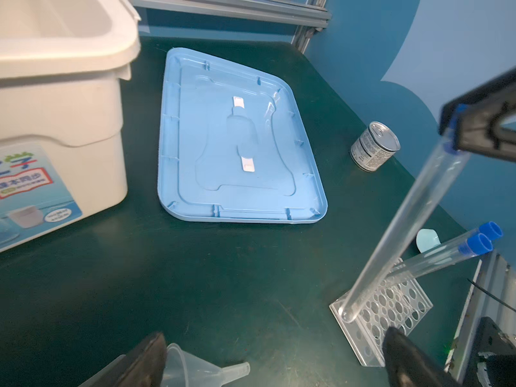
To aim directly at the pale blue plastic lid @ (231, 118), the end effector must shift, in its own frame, up.
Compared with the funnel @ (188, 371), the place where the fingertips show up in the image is higher.
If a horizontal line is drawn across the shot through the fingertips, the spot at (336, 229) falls above it.
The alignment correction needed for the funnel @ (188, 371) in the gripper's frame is 7.7 cm left and 12.3 cm down.
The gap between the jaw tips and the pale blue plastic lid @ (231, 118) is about 35.1 cm.
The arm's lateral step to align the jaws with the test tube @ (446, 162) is 8.9 cm right.
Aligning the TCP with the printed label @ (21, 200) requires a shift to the left.
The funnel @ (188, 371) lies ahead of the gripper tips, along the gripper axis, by 5.9 cm.
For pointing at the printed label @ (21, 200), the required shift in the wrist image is up.
